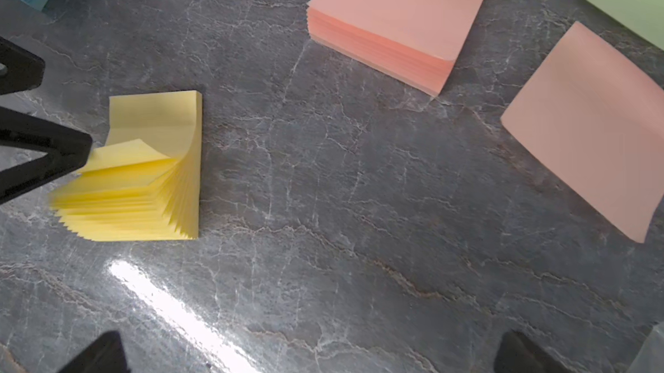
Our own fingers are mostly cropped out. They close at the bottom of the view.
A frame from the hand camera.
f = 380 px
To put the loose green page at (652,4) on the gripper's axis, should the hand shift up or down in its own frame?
up

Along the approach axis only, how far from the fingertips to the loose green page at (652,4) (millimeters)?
141 millimeters

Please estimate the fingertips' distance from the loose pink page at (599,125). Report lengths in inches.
6.9 inches

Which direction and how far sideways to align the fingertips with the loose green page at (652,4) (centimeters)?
17.4 centimeters to the right

